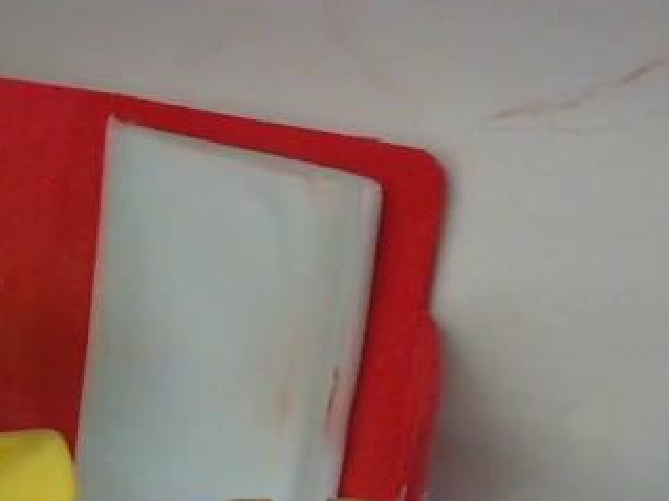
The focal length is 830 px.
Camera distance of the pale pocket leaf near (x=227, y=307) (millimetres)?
182

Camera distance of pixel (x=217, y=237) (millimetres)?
182

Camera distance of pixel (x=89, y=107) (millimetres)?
198

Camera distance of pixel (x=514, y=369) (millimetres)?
150

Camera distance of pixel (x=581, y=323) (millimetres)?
143

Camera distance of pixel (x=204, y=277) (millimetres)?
185

